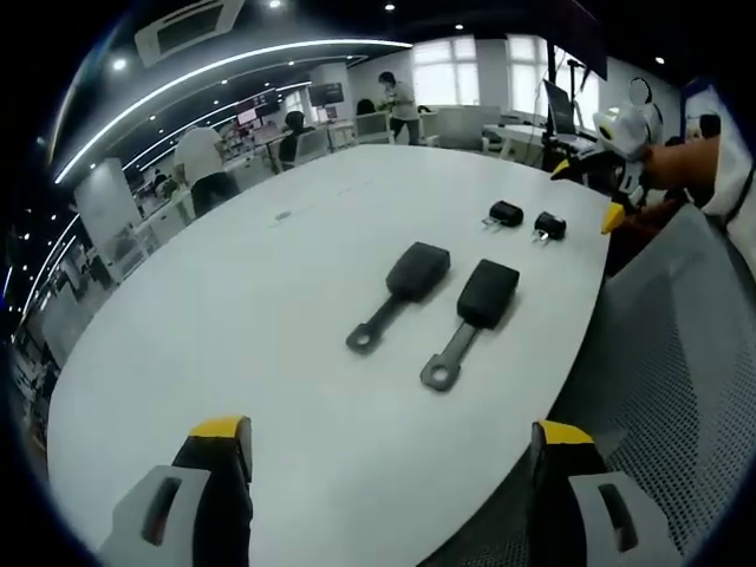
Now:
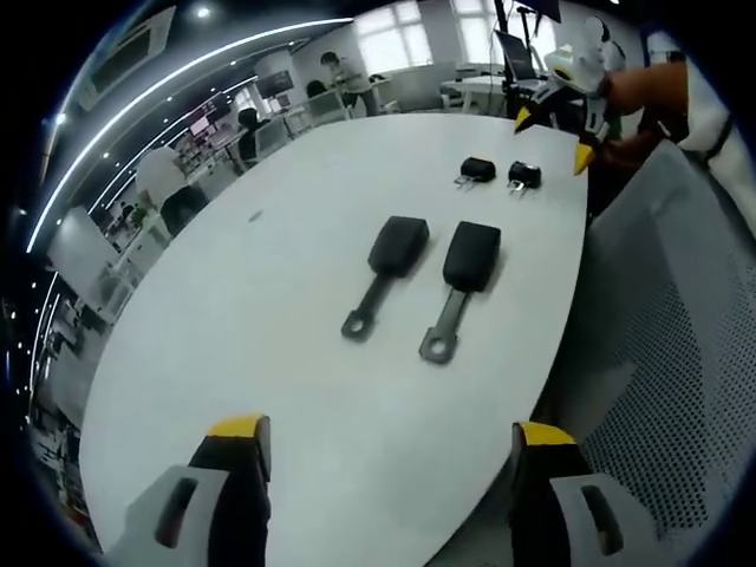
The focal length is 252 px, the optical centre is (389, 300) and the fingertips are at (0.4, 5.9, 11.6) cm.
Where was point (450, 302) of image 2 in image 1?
[459, 334]
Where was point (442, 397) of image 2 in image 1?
[436, 425]
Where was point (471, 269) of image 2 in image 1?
[485, 306]
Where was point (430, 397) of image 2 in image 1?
[425, 422]
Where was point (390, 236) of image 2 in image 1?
[411, 261]
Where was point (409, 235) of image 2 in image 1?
[430, 263]
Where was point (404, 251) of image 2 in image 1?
[423, 277]
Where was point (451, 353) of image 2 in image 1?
[452, 383]
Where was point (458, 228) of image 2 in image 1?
[479, 265]
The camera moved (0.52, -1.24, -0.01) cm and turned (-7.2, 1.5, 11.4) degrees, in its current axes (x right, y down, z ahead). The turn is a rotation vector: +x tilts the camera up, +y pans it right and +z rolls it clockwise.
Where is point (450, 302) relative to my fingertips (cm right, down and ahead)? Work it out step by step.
In image 1: (459, 334)
Lens distortion: small
Corrected for the turn = (459, 334) rotated by (7.2, -1.5, -11.4) degrees = (454, 289)
Shift in y = 289 - 302 = -13 px
Pixels from centre = 289 - 300 = -11 px
Depth = (focal length × move down - pixels from centre × move ahead) / shift = (252 × (-1.24) - (-11) × (-0.01)) / (-13) = (-312.48 - 0.11) / (-13) = -312.59 / (-13) = 24.0 cm
Right of the camera ≈ 6.0 cm
Down from the camera ≈ 0.2 cm
From the fingertips = (right, down, depth) - fingertips = (6.0, 0.2, 24.0) - (0.4, 5.9, 11.6) = (5.6, -5.7, 12.4) cm
Between the fingers? no
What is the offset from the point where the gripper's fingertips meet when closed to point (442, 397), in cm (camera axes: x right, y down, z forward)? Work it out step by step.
In image 1: (436, 425)
Lens distortion: too large to triangulate
Depth ≈ 19.5 cm
Right of the camera ≈ 4.4 cm
Down from the camera ≈ 8.1 cm
From the fingertips = (right, down, depth) - fingertips = (4.4, 8.1, 19.5) - (0.4, 5.9, 11.6) = (4.0, 2.2, 7.9) cm
Between the fingers? no
